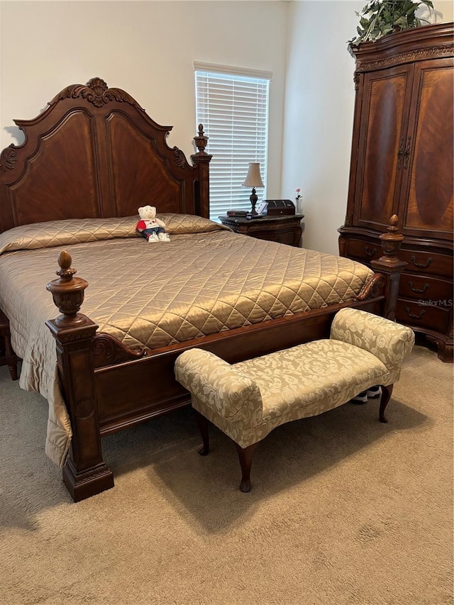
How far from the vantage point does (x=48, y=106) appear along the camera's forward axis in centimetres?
340

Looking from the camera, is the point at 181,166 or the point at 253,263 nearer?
the point at 253,263

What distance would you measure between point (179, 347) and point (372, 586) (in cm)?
111

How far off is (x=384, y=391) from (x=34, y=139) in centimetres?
297

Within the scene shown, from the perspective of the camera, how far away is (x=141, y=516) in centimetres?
174

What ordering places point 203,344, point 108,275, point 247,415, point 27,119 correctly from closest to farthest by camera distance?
1. point 247,415
2. point 203,344
3. point 108,275
4. point 27,119

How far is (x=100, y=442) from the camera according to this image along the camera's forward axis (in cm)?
185

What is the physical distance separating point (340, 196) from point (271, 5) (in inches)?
77.9

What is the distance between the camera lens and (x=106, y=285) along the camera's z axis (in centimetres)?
224

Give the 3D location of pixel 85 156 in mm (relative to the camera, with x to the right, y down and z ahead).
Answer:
(-1119, -1155, 3615)

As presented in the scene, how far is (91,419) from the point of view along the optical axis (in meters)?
1.79

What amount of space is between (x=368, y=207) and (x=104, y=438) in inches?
107

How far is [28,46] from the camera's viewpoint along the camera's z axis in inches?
131

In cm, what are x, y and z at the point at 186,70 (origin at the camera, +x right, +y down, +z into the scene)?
(-36, -205, 405)

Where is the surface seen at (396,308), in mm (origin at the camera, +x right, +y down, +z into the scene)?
(1301, 49, 3502)

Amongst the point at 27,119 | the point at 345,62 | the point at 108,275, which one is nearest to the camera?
the point at 108,275

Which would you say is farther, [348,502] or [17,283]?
[17,283]

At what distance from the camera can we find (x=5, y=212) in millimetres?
3377

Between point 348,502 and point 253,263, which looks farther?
point 253,263

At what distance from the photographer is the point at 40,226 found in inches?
128

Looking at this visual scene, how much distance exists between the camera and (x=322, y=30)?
4.24m

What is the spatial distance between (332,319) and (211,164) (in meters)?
2.52

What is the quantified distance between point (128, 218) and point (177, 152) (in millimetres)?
837
